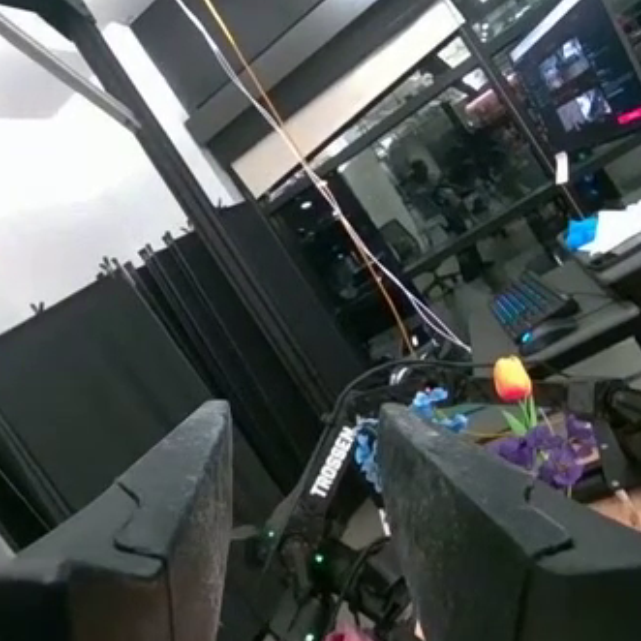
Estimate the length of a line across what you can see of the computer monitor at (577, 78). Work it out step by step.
Actual size ≈ 30.2 cm
Edge pixels: (546, 15), (609, 140)
Apparent size = sqrt((609 - 546)^2 + (140 - 15)^2) = 140 px
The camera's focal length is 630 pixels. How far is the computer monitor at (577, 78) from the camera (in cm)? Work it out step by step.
Distance from the camera = focal length * actual size / apparent size = 630 * 30.2 / 140 = 135.9 cm
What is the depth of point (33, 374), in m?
2.55
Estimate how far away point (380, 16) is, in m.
3.53
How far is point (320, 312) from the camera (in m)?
3.54
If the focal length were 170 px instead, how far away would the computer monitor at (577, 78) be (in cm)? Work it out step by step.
Distance from the camera = focal length * actual size / apparent size = 170 * 30.2 / 140 = 36.7 cm
